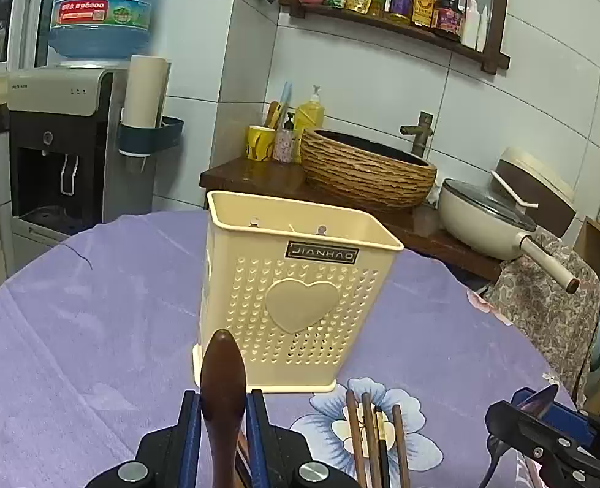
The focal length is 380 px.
What's the range from the camera to the point at (216,3)? Answer: 809 mm
distance from the wooden-handled spoon seen at (222,382) to the point at (173,174)? Answer: 980 mm
Is the cream utensil holder seen at (293,297) further away from the camera than the point at (367,59)? Write 1 for yes and 0 for no. Answer: 0
Camera distance of the wooden-handled spoon seen at (222,382)? Answer: 112 mm
Tell me the distance from the camera to the round table seen at (79,321). Answer: 320 mm
Which has more distance from the camera: the point at (32,175) or the point at (182,338)? Answer: the point at (32,175)
